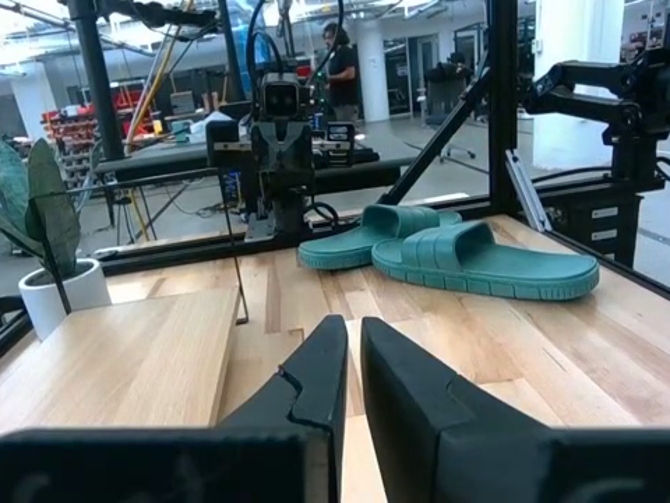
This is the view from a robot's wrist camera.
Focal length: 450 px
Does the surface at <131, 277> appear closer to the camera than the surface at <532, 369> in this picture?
nope

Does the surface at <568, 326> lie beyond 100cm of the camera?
nope

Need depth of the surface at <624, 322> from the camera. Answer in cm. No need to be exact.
46cm

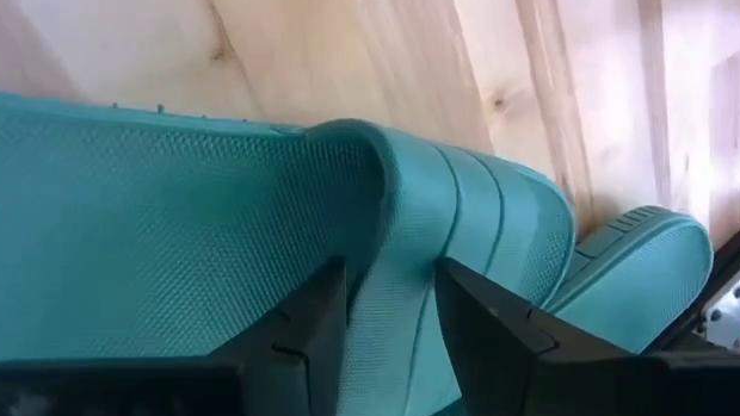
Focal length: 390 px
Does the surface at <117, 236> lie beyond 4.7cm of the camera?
yep

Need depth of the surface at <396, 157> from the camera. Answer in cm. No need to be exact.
11cm

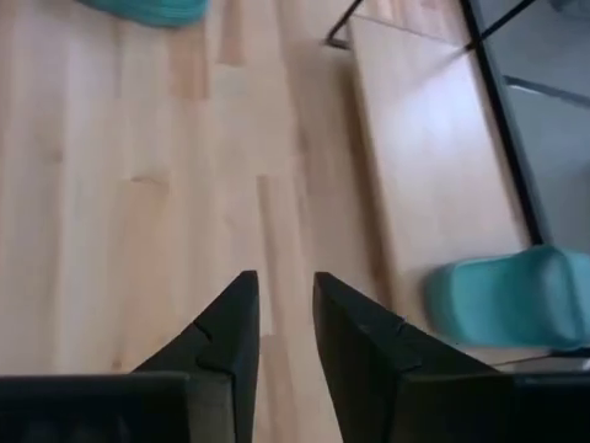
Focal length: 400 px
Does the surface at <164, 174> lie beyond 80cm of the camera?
nope

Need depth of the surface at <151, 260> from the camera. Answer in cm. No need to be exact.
33cm

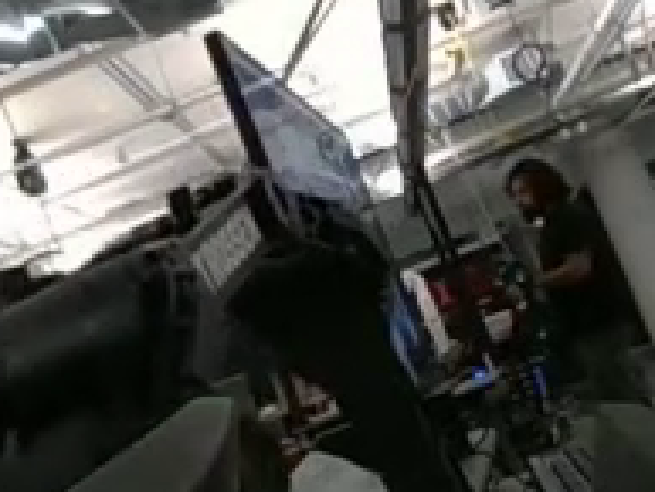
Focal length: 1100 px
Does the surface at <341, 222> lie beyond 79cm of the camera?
nope

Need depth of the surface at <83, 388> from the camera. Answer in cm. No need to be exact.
35cm

